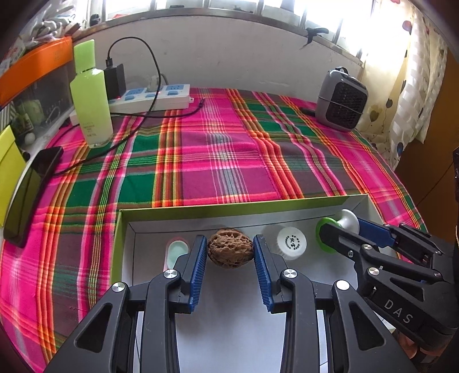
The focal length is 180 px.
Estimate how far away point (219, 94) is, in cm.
34.1
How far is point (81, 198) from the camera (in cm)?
14.4
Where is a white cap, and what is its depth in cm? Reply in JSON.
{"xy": [290, 238], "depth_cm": 13.0}
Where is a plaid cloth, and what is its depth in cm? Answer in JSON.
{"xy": [249, 147], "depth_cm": 22.2}
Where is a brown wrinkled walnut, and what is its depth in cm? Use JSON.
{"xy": [230, 249], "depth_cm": 10.7}
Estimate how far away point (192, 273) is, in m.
0.08
